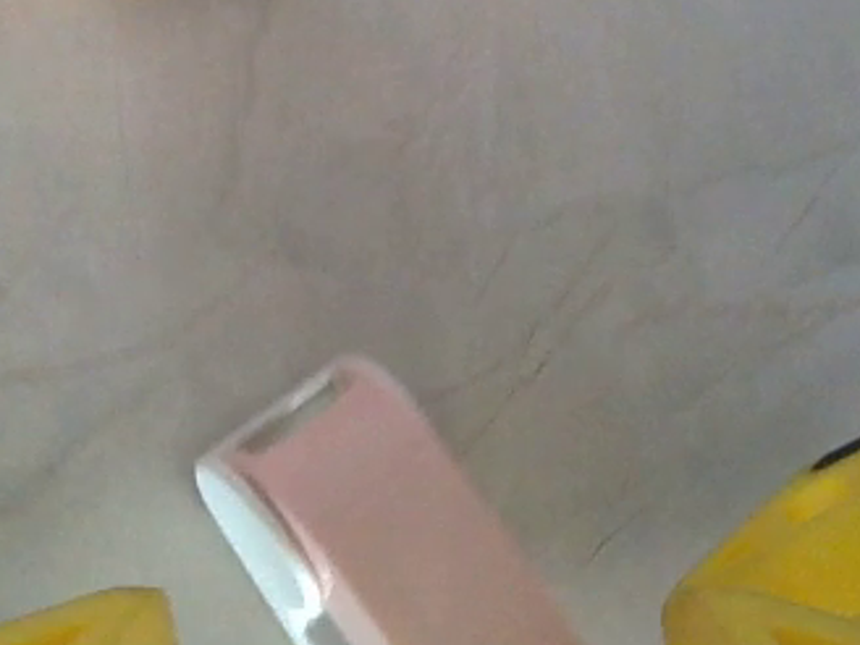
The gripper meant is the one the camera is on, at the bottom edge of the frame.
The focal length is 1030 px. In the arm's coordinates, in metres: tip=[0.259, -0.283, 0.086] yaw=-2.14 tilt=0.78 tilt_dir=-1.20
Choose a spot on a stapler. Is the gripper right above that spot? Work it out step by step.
Stapler: at (415, 606)
Where the gripper would land: (190, 554)
Gap right in the picture ≈ 0.018 m
Gap up in the picture ≈ -0.004 m
Picture right, in the arm's axes = (cos(yaw), sin(yaw)) = (cos(-2.14), sin(-2.14)) = (-0.539, -0.842)
Picture up, in the arm's axes = (-sin(yaw), cos(yaw)) = (0.842, -0.539)
Move = gap right × picture right + gap up × picture up = 0.018 × (-0.539, -0.842) + (-0.004) × (0.842, -0.539) = (-0.013, -0.013) m
New position = tip + move = (0.259, -0.283) + (-0.013, -0.013) = (0.246, -0.296) m
Distance to move = √((-0.013)² + (-0.013)²) = 0.018 m
Lined up (within 0.02 m)? 0.018 < 0.02, so yes
